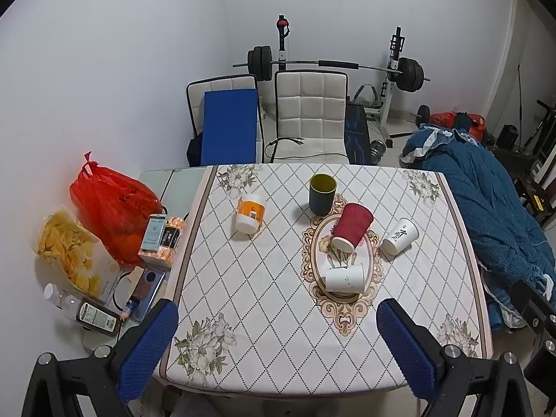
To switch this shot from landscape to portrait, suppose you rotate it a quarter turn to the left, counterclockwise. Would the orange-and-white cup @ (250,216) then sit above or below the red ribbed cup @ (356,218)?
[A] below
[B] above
A
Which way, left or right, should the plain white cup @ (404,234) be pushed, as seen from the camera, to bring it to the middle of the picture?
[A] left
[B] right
A
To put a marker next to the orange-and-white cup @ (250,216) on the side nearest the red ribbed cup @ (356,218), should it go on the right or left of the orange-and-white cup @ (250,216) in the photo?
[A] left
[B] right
B
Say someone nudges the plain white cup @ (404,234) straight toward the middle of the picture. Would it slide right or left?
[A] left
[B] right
A
